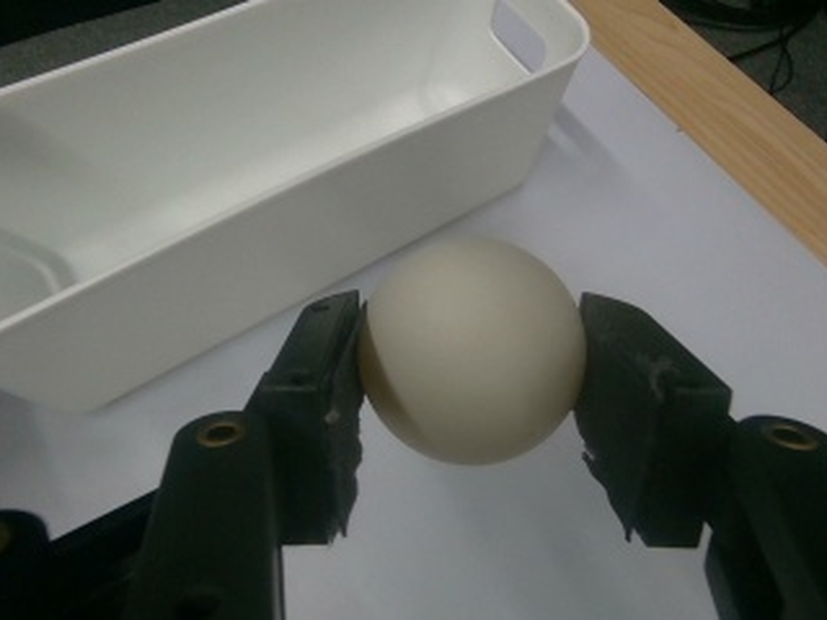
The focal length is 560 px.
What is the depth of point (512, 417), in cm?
8.6
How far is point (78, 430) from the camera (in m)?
0.249
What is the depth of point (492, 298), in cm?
8.0
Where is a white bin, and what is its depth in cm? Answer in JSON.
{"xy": [169, 187], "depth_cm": 28.3}
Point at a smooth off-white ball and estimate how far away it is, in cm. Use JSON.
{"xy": [471, 337], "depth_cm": 7.9}
